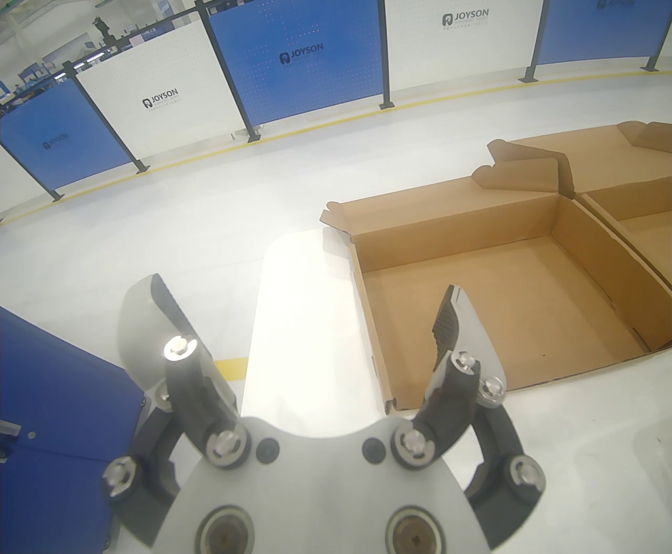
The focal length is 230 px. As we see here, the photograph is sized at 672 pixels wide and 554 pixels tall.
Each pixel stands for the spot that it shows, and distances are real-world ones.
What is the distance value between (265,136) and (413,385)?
2922mm

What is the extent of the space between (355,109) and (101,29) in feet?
7.763

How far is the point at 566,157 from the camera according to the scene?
0.335m

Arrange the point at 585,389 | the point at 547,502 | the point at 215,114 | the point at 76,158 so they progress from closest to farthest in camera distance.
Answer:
the point at 547,502 < the point at 585,389 < the point at 215,114 < the point at 76,158

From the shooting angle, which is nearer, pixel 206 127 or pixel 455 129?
pixel 455 129

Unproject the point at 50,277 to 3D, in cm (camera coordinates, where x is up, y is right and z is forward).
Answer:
(-1.9, -203.7, 175.1)

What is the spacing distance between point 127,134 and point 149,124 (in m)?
0.311

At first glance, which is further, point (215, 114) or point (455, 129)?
point (215, 114)

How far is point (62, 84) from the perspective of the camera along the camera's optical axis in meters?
2.213

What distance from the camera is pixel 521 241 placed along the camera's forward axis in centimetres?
39.3

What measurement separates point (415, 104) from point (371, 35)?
0.711m

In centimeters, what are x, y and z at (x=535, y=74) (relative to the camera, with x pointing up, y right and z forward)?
(203.4, 214.6, 237.0)

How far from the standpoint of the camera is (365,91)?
2208 mm

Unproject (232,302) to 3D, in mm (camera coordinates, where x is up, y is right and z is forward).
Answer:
(-149, -498, 1282)

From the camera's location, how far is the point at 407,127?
2.055 metres

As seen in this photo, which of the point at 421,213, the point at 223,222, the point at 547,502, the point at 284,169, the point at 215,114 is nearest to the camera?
the point at 547,502

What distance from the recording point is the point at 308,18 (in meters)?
1.836

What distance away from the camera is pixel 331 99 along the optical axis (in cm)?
225.7

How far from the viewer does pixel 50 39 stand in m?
2.159

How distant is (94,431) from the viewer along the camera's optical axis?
664 mm

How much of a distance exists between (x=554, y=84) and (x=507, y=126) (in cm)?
100.5

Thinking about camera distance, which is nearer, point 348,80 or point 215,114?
point 348,80

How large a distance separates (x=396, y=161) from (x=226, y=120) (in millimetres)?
1866
